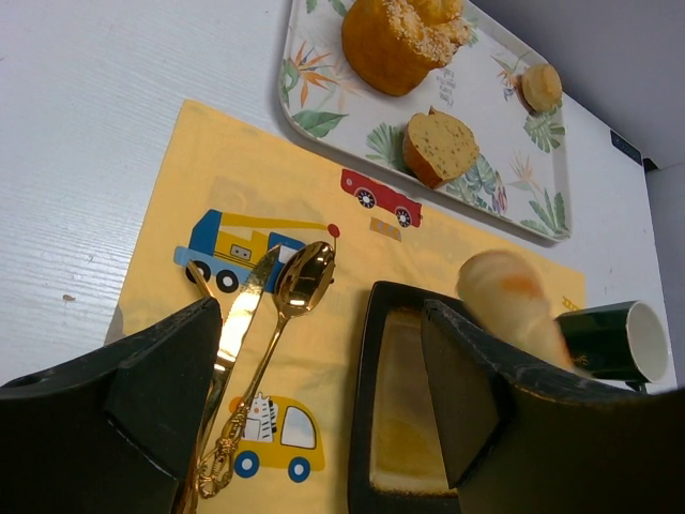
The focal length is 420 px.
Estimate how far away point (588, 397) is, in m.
0.06
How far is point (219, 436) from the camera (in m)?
0.30
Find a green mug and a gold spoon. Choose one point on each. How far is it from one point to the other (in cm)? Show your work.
Green mug: pixel (617, 342), depth ≈ 41.6 cm
Gold spoon: pixel (305, 277), depth ≈ 33.4 cm
Difference across the image ≈ 31.3 cm
Depth difference = 41.6 - 33.4 = 8.2 cm
Distance = sqrt(difference across the image^2 + depth difference^2) = sqrt(31.3^2 + 8.2^2) = 32.4 cm
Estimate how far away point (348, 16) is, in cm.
42.9
